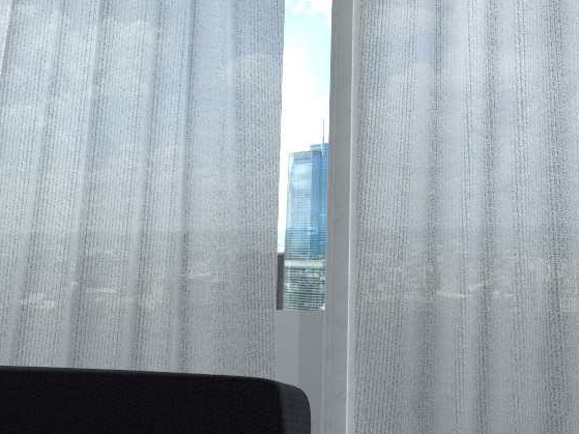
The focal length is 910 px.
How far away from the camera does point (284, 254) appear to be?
2.09 m

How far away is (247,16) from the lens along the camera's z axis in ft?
7.02

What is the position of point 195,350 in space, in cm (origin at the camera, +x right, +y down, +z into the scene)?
(-20, 28, 194)

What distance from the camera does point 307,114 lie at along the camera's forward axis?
7.09 ft

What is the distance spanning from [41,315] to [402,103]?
947 mm

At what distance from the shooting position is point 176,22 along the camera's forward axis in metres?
2.21

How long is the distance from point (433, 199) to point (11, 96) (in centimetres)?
108

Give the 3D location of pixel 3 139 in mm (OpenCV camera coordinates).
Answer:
(-696, -189, 2187)

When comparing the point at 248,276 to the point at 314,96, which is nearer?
the point at 248,276

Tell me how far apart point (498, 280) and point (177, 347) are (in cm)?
68

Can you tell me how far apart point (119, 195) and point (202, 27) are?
0.44 m

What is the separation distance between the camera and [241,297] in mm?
1978

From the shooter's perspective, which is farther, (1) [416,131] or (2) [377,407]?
(1) [416,131]

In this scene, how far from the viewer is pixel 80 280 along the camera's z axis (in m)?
2.03

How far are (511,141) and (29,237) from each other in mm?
1105

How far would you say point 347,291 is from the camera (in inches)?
78.6

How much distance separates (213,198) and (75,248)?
0.36 metres

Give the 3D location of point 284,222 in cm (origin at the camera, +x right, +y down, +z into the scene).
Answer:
(-1, 1, 211)

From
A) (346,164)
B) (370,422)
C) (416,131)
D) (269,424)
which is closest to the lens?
(269,424)

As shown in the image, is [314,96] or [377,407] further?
[314,96]

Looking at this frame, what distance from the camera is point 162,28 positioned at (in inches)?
85.7

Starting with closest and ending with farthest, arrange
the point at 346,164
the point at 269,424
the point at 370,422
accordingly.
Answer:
the point at 269,424, the point at 370,422, the point at 346,164

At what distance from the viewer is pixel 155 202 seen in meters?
2.08
